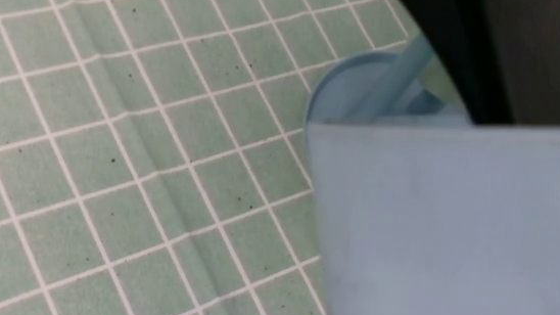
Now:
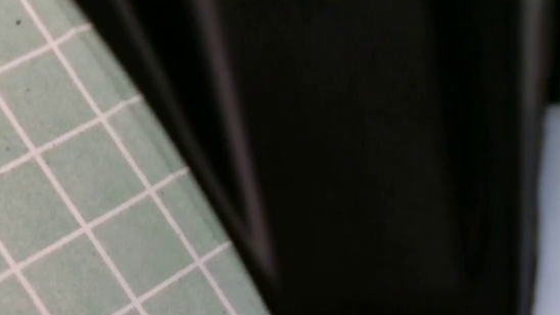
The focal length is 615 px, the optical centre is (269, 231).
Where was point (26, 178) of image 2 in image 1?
[97, 285]
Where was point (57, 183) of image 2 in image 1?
[122, 293]
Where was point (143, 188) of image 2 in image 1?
[192, 306]
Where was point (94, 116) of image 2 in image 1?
[160, 241]
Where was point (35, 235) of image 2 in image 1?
out of view
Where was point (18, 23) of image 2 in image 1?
[112, 161]
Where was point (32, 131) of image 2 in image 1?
[108, 247]
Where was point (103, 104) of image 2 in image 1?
[169, 233]
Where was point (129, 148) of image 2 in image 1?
[185, 271]
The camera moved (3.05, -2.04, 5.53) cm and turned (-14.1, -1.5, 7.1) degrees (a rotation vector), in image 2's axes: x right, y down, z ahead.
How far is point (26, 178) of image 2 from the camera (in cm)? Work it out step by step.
Match in image 1: (97, 285)
Lens distortion: small
With the camera's turn undone = (97, 285) rotated by (14.1, 1.5, -7.1) degrees = (112, 153)
Shift in x = 112 - 26 = 86 px
Pixels from centre = 112 - 269 = -157 px
Depth = (focal length × move right - pixels from centre × move ahead) / shift = (615 × 3.05 - (-157) × 5.53) / 86 = (1875.75 - (-868.21)) / 86 = 2743.96 / 86 = 31.9 cm
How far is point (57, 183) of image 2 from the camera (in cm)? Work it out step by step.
Match in image 1: (122, 293)
Lens distortion: small
With the camera's turn undone = (122, 293) rotated by (14.1, 1.5, -7.1) degrees = (138, 158)
Shift in x = 138 - 57 = 81 px
Pixels from centre = 138 - 269 = -131 px
Depth = (focal length × move right - pixels from centre × move ahead) / shift = (615 × 3.05 - (-131) × 5.53) / 81 = (1875.75 - (-724.43)) / 81 = 2600.18 / 81 = 32.1 cm
